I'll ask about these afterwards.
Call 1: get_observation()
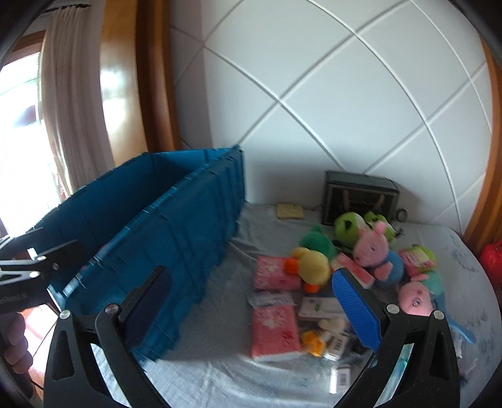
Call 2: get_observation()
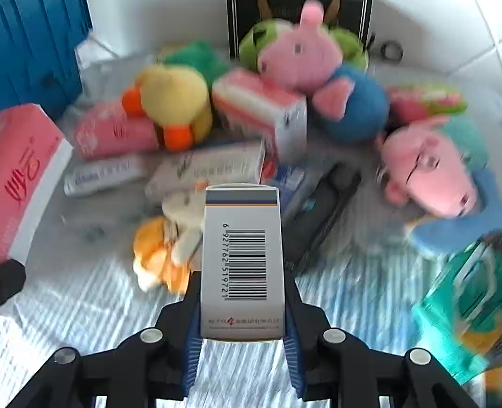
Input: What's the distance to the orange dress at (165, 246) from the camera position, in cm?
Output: 21.9
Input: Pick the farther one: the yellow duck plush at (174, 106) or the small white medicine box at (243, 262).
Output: yellow duck plush
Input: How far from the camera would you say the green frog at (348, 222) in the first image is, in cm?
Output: 52.3
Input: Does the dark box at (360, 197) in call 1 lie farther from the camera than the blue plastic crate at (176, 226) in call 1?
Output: Yes.
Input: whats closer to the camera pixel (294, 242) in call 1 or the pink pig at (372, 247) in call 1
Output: pink pig at (372, 247) in call 1
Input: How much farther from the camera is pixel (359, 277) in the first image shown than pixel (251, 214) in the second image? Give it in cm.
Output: 26.8
